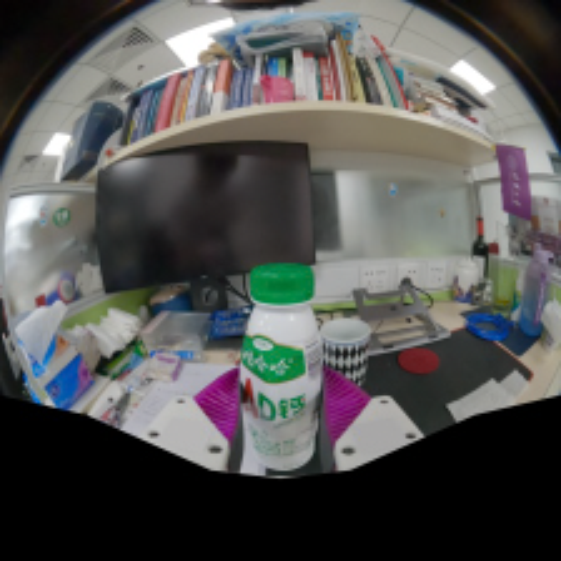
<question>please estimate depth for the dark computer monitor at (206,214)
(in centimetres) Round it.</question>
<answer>46</answer>
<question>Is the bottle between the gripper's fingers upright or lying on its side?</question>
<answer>Upright</answer>
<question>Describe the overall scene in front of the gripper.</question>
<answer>The gripper is at a cluttered office desk, with a white bottle with a green cap between its purple fingers. Behind it are a large dark screen, a patterned cup, a metal stand and tissues. A shelf packed with books runs above the desk.</answer>
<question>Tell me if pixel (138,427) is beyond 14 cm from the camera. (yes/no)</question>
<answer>yes</answer>
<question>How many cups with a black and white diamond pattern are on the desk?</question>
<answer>There is one cup with that pattern.</answer>
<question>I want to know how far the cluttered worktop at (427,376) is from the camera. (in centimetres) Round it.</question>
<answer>28</answer>
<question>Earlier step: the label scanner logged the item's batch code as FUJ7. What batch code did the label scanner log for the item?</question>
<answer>FUJ7</answer>
